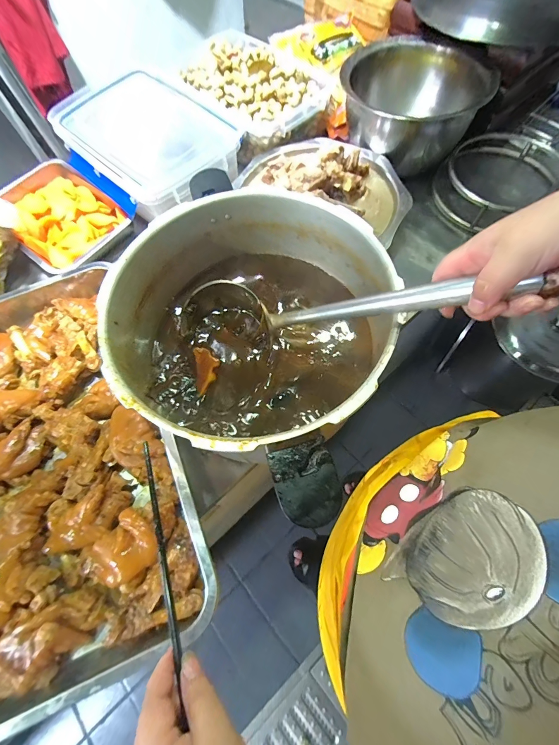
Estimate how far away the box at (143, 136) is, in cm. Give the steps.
Edges: (78, 91), (192, 200)
Real size: about 32.5 cm
Apparent size = sqrt((192 - 78)^2 + (200 - 91)^2) = 158 px
Focal length: about 320 px
Distance from the camera = focal length * real size / apparent size = 320 * 32.5 / 158 = 65.8 cm
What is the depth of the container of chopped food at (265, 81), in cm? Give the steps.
Edges: (209, 39), (308, 121)
Real size: about 29.2 cm
Apparent size = sqrt((308 - 209)^2 + (121 - 39)^2) = 129 px
Distance from the camera = focal length * real size / apparent size = 320 * 29.2 / 129 = 72.4 cm
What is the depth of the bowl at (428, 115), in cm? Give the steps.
Edges: (480, 60), (398, 175)
Real size: about 29.3 cm
Apparent size = sqrt((480 - 398)^2 + (175 - 60)^2) = 141 px
Distance from the camera = focal length * real size / apparent size = 320 * 29.3 / 141 = 66.5 cm
